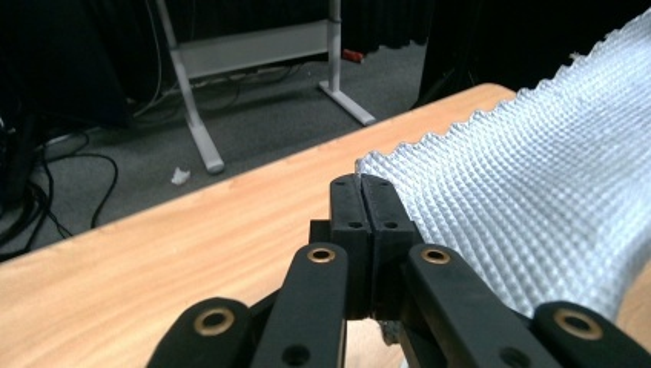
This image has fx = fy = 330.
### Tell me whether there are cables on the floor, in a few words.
Yes, black cables at the left.

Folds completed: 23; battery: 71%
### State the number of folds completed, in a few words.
23 folds

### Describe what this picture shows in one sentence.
A black gripper is at the edge of a silvery, quilted-looking sheet on a light wooden table, with a metal stand and cables on the grey carpet behind.

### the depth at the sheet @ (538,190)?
0.12 m

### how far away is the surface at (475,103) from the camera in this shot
0.51 m

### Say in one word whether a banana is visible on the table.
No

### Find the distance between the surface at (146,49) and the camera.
1.57 m

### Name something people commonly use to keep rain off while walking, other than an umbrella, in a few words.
A raincoat

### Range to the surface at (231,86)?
1.89 m

